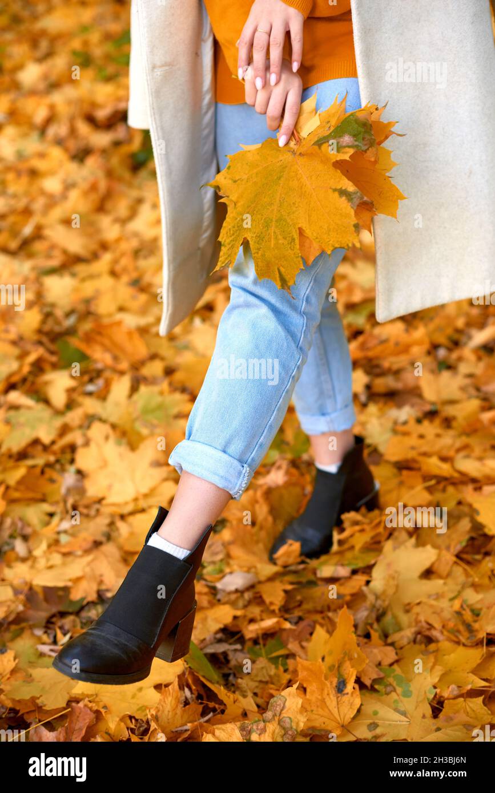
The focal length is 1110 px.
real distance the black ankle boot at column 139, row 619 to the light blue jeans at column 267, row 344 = 0.39 meters
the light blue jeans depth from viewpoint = 1.46 meters
